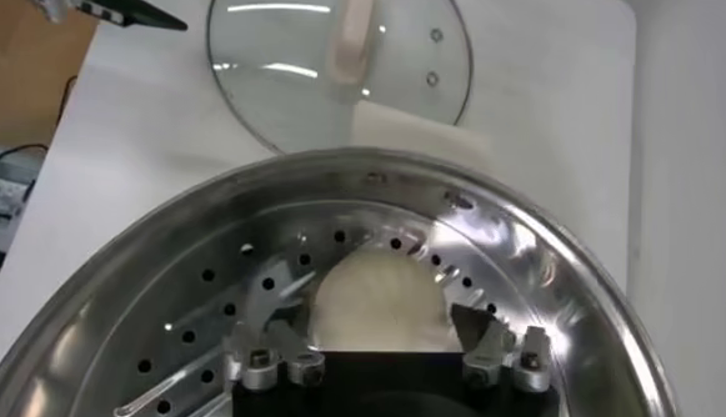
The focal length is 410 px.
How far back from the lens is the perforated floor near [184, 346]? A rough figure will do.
9 inches.
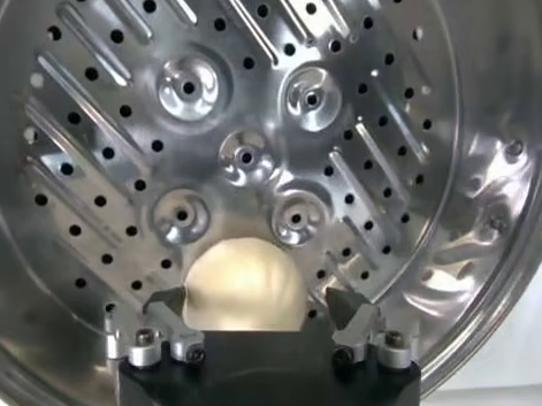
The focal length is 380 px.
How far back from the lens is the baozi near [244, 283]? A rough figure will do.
9 inches.
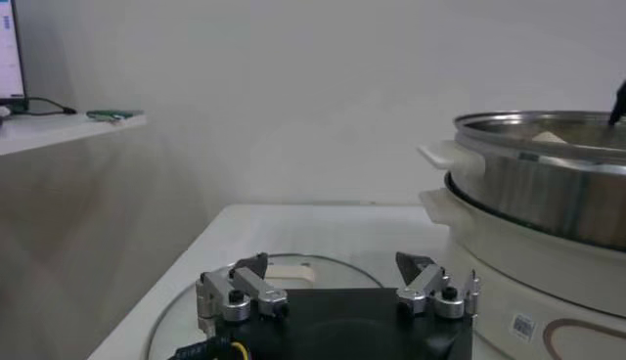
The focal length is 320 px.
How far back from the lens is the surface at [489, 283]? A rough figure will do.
12 inches.
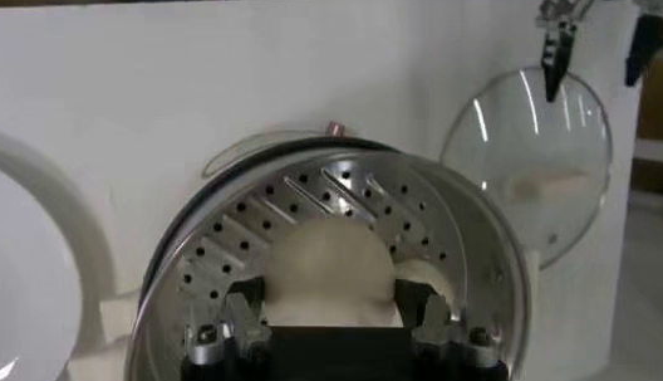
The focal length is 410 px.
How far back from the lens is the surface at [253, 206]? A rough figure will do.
12 inches.
